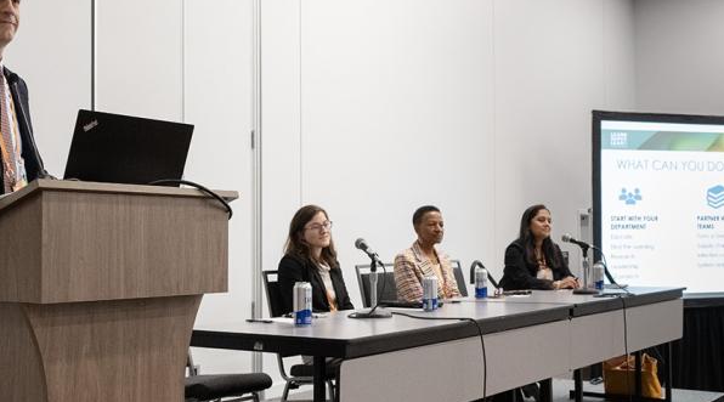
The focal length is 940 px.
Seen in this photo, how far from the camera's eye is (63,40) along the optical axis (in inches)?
167

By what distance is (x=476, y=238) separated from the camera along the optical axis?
7.15m

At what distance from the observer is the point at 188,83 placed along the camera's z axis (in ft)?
16.1

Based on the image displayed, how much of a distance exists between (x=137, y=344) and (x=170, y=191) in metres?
0.28

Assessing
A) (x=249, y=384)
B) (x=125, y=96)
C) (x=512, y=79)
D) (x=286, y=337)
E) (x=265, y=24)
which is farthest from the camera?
(x=512, y=79)

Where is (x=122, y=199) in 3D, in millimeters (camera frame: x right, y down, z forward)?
(-415, -2, 1607)

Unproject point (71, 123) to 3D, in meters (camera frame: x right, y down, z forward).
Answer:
(-1.34, -0.36, 4.27)

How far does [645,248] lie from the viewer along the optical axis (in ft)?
23.4

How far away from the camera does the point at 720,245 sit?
727cm

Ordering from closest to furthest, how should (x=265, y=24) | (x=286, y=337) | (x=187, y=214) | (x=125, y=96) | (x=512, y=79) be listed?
(x=187, y=214)
(x=286, y=337)
(x=125, y=96)
(x=265, y=24)
(x=512, y=79)

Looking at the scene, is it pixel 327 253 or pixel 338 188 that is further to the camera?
pixel 338 188

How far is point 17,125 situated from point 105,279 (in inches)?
21.6

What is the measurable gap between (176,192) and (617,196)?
5.83 metres

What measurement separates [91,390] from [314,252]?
282cm

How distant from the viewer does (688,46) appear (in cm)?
929

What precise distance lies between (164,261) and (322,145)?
4.08 meters

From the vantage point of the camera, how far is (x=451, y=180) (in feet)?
22.7

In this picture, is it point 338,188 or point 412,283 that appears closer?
point 412,283

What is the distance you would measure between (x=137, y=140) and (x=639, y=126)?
6048mm

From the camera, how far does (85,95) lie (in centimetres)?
434

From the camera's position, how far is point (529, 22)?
7935 millimetres

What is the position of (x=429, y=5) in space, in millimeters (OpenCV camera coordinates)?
(484, -1408, 6755)
